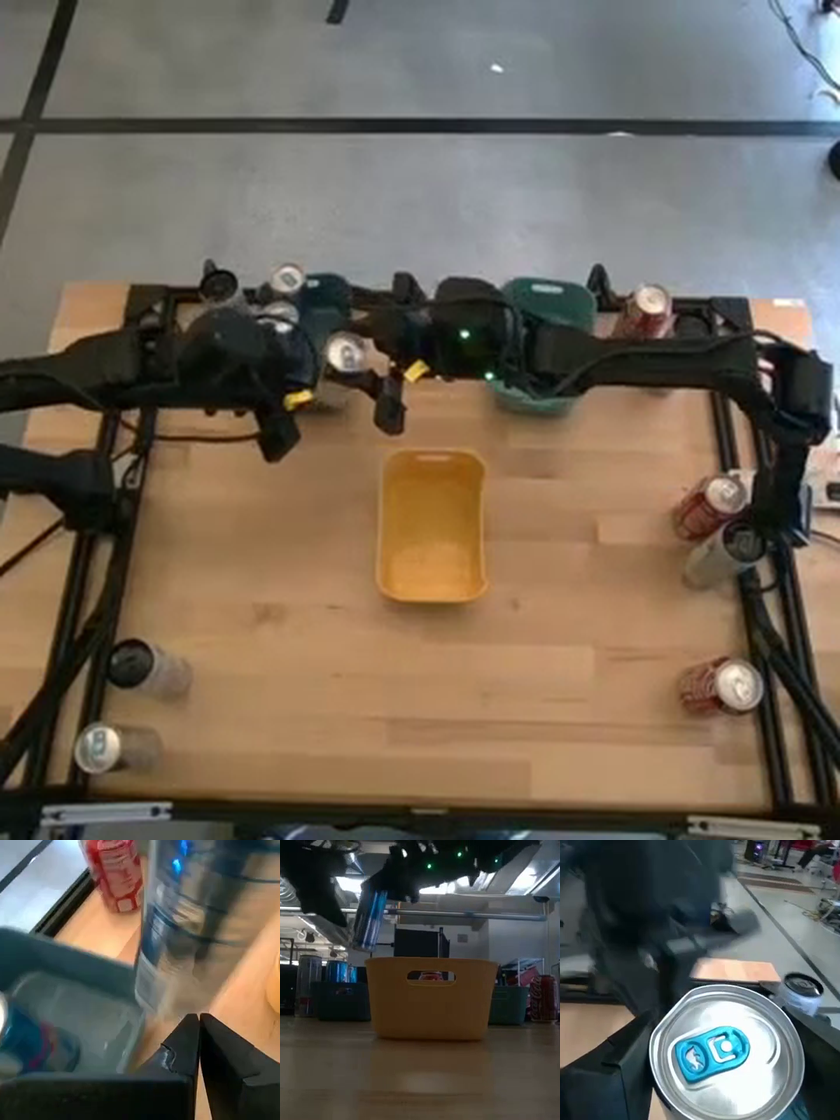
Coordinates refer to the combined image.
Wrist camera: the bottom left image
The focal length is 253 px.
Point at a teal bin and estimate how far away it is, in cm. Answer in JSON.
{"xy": [65, 972], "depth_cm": 31.1}
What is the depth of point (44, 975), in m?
0.329
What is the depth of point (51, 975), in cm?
32.7
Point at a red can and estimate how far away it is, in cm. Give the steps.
Location: (115, 872)
Endpoints: (92, 876), (142, 876)
Size in pixels = 142 - 92 = 50 px
True size ≈ 6.4 cm
Distance from the camera = focal length · true size / size in pixels = 253 · 6.4 / 50 = 32.4 cm
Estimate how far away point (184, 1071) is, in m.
0.060
